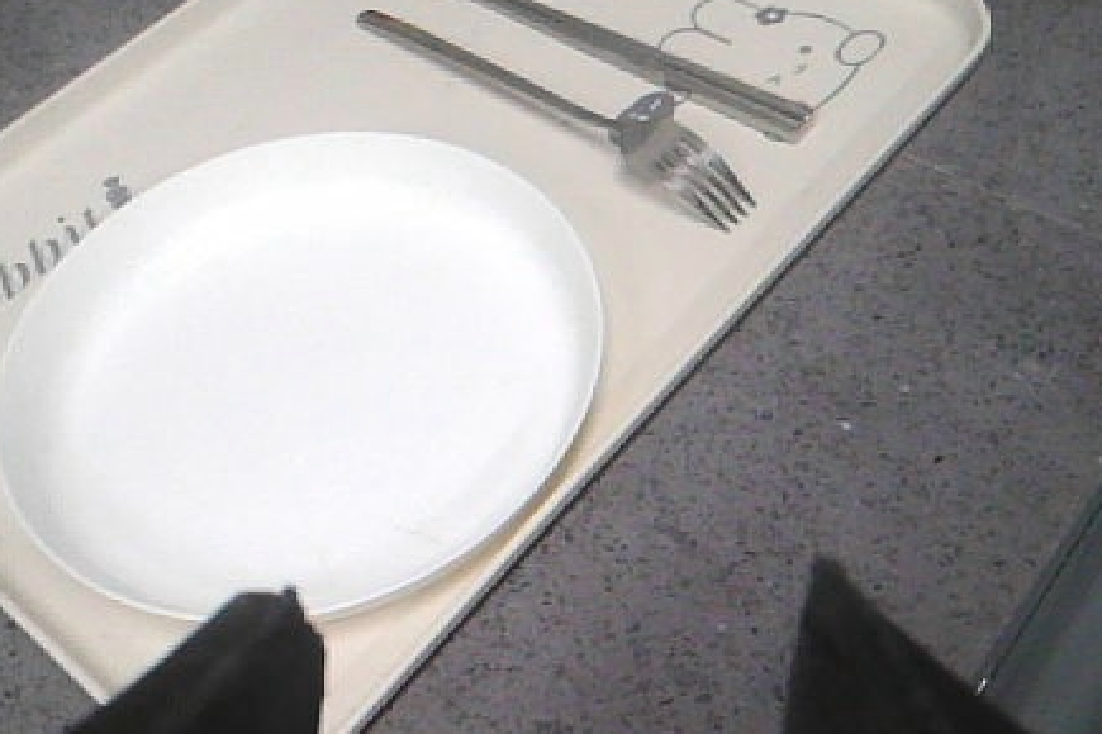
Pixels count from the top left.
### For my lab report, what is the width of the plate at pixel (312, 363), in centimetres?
18.1

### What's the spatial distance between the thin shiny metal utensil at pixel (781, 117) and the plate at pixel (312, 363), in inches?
7.3

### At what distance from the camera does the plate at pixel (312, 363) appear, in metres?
0.391

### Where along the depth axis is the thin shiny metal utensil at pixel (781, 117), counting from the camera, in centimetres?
43.8

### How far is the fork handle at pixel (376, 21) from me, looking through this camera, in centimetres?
49.3

